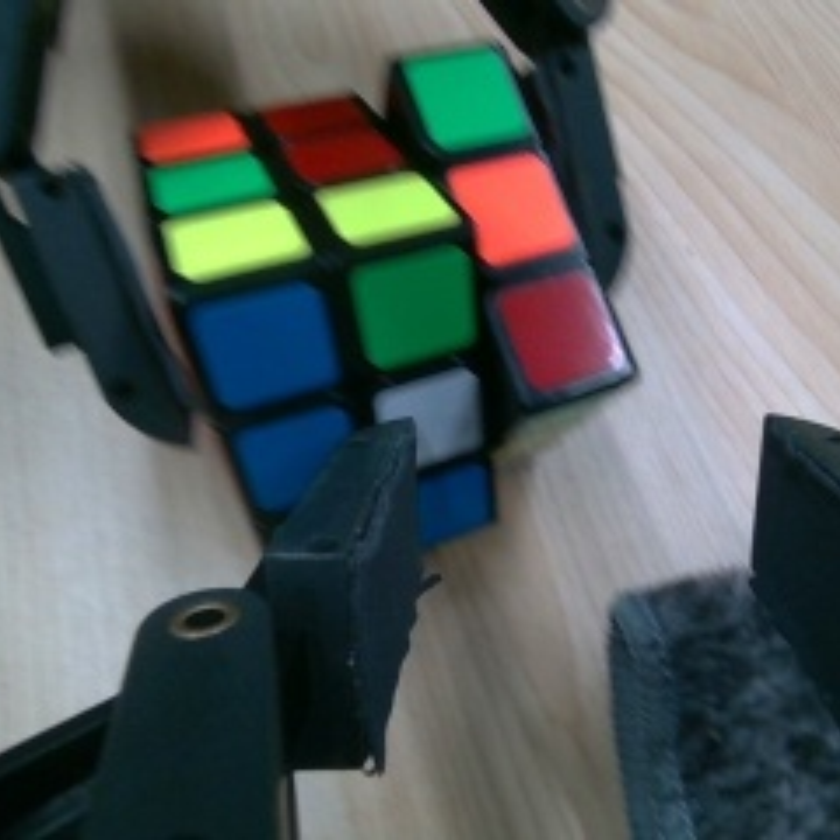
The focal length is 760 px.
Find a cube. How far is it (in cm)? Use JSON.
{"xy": [379, 299], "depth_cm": 9.9}
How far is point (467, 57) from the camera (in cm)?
11.3
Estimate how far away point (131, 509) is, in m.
0.142
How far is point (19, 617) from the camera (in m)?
0.130
